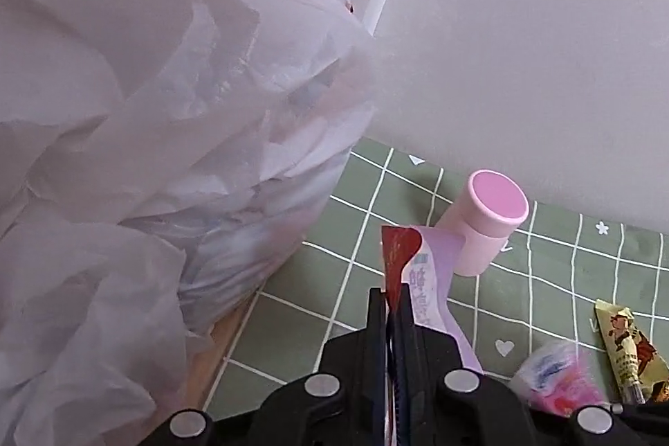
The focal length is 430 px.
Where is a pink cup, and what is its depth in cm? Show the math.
Position in the image: (492, 205)
Opposite edges: (453, 203), (505, 243)
Size in the image = √((505 − 453)² + (243 − 203)²) = 66 px
Actual size ≈ 4.2 cm
Depth = focal length × actual size ÷ size in the image = 430 × 4.2 ÷ 66 = 27.4 cm
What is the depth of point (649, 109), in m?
0.288
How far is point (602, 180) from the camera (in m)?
0.339
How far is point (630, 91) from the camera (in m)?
0.283
